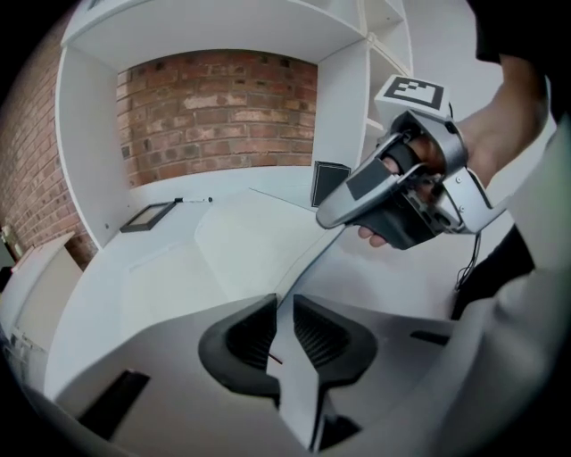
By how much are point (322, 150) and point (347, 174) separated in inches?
7.92

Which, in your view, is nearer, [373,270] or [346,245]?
[373,270]

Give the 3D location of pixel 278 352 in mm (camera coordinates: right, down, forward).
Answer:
(-6, 119, 103)

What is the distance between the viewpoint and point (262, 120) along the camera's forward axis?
0.43 m

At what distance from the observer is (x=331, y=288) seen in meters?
0.17

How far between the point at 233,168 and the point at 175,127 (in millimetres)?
271

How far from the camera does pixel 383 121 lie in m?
0.41

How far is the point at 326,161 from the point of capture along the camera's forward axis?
444 millimetres

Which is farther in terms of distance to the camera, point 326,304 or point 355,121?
point 355,121

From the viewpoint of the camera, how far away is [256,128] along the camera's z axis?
1.456ft

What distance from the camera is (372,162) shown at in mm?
91

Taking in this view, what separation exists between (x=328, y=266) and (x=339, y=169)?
0.25 metres

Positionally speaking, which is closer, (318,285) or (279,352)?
(279,352)

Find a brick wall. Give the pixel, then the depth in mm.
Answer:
[219,117], 373 mm

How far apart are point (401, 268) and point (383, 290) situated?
0.251 feet

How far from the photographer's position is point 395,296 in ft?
0.50

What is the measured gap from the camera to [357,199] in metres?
0.10

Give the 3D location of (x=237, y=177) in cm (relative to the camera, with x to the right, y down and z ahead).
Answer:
(-16.9, -18.3, 44.8)
